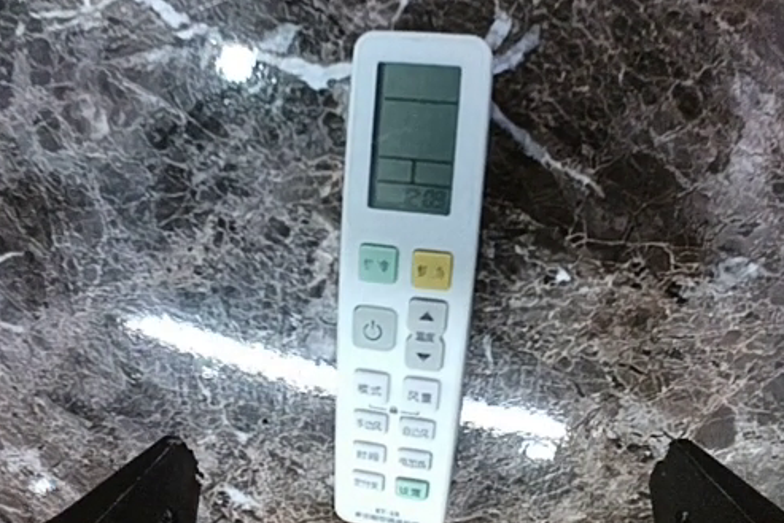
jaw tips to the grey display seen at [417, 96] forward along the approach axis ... 7.0 centimetres
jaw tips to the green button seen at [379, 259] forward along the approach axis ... 5.7 centimetres
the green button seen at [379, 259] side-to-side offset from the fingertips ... 1.2 centimetres left
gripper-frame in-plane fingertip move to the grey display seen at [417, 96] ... 0.3 centimetres left, 5.3 centimetres up
